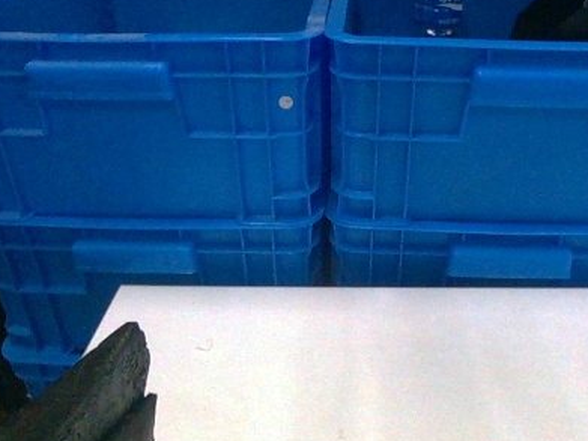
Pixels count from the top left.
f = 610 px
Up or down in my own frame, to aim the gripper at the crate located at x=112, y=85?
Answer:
down
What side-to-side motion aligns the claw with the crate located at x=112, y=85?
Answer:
left 6.8 inches
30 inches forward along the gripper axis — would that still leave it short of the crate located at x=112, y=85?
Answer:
no
